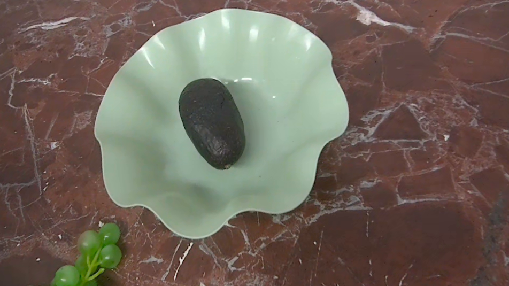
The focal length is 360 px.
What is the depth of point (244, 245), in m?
0.311
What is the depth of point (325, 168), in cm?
33.5
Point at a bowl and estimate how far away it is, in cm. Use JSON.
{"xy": [249, 49], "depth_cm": 38.8}
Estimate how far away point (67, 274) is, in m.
0.293
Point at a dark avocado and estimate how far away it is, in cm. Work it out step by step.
Pixel: (210, 116)
Edges: (193, 81), (232, 164)
Apparent size = √((232 − 193)² + (164 − 81)²) = 92 px
Physical size ≈ 8.4 cm
Depth = focal length × physical size ÷ apparent size = 360 × 8.4 ÷ 92 = 32.9 cm
